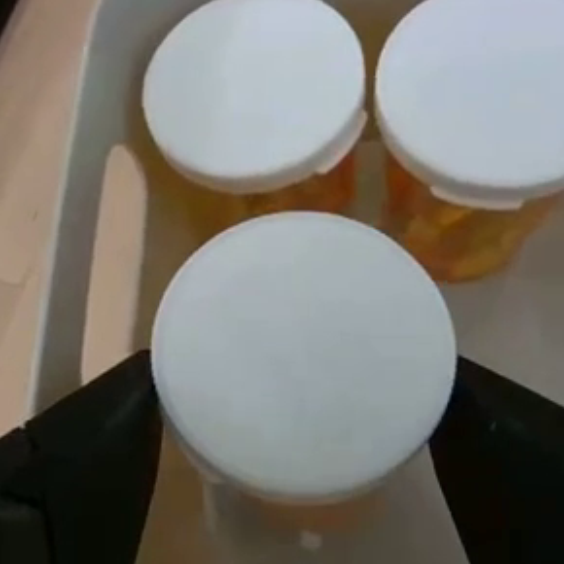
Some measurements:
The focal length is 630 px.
will need to grip the white cap at <304, 356>, how wide is it
4.3 cm
So which is further, the white cap at <304, 356> or the bottle at <504, 70>?
the bottle
